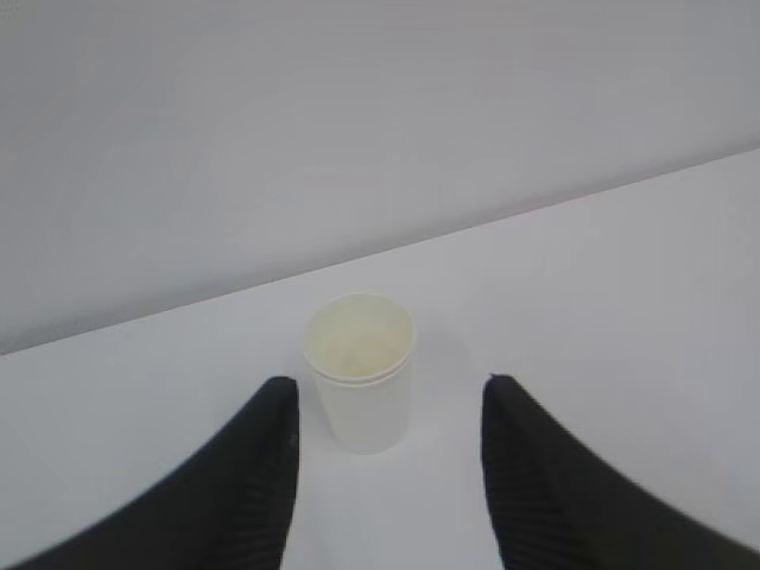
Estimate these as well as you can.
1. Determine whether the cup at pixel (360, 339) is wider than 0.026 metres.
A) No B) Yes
B)
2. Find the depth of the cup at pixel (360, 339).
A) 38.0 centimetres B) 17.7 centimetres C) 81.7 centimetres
A)
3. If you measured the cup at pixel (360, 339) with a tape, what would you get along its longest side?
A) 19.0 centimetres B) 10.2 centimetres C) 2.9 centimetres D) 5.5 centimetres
B)
